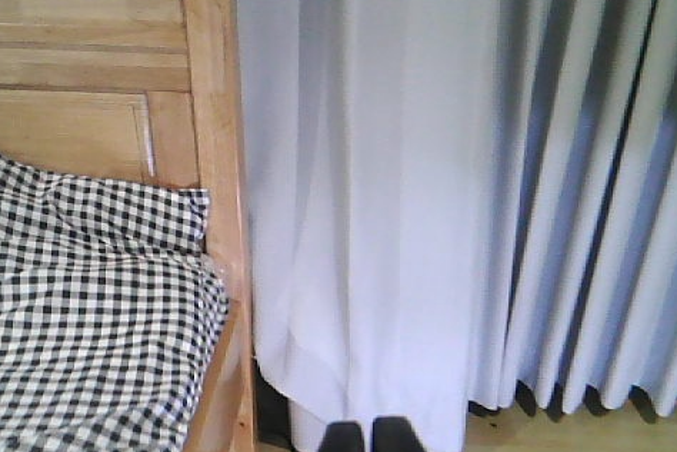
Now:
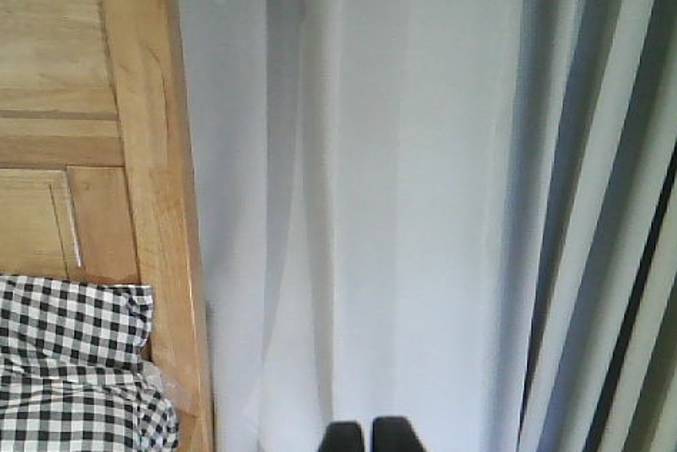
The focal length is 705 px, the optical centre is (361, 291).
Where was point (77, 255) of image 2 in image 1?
[151, 163]
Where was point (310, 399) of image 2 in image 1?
[331, 295]
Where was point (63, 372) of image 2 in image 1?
[142, 252]
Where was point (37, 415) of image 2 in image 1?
[130, 270]
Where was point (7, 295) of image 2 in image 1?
[100, 192]
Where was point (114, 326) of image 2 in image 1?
[180, 220]
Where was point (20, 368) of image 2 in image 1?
[110, 246]
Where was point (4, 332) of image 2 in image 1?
[98, 219]
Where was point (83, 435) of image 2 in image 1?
[164, 285]
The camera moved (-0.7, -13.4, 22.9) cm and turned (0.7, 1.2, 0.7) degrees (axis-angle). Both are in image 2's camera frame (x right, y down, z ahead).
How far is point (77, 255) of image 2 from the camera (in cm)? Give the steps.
Match in image 1: (151, 163)
Lens distortion: small
With the camera's turn undone = (151, 163) rotated by (-0.7, -1.2, -0.7) degrees = (134, 174)
Shift in y = 174 − 255 = -81 px
Pixels from centre = 174 − 291 = -117 px
Depth = (focal length × move down − pixels from centre × move ahead) / shift = (705 × (-13.4) − (-117) × 22.9) / (-81) = (-9447 − (-2679.3)) / (-81) = -6767.7 / (-81) = 83.6 cm
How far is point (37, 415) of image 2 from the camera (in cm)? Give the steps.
Match in image 1: (130, 270)
Lens distortion: small
With the camera's turn undone = (130, 270) rotated by (-0.7, -1.2, -0.7) degrees = (113, 281)
Shift in y = 281 − 415 = -134 px
Pixels from centre = 281 − 291 = -10 px
Depth = (focal length × move down − pixels from centre × move ahead) / shift = (705 × (-13.4) − (-10) × 22.9) / (-134) = (-9447 − (-229)) / (-134) = -9218 / (-134) = 68.8 cm
